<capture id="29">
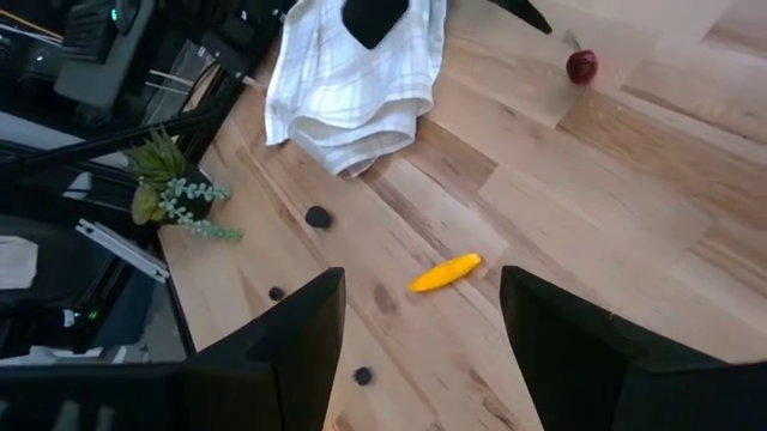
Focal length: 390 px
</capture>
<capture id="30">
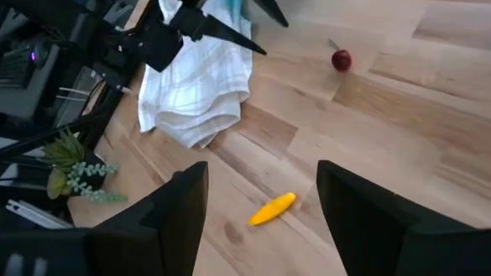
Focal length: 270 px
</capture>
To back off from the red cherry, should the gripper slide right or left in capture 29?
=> left
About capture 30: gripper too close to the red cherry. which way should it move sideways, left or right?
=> left
